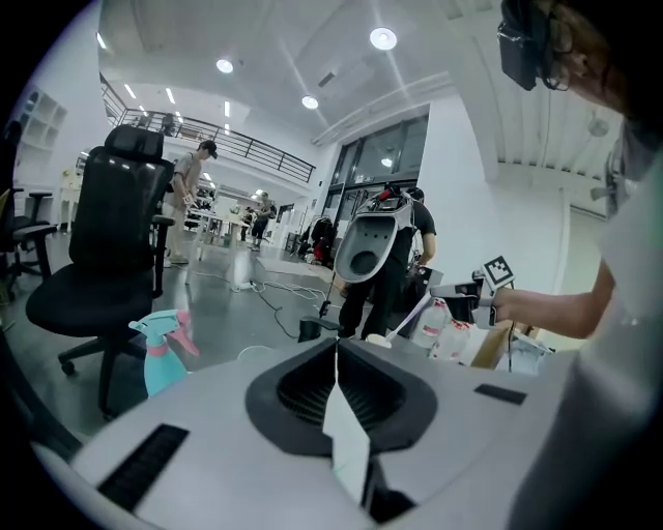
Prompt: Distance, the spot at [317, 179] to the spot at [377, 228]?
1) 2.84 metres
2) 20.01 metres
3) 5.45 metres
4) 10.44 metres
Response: 3)

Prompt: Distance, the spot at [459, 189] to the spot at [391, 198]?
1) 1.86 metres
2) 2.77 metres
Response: 1)

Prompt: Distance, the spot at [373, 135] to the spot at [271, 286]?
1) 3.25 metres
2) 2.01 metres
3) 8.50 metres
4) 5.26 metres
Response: 4)

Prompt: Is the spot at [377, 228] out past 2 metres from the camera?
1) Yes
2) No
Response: 2)

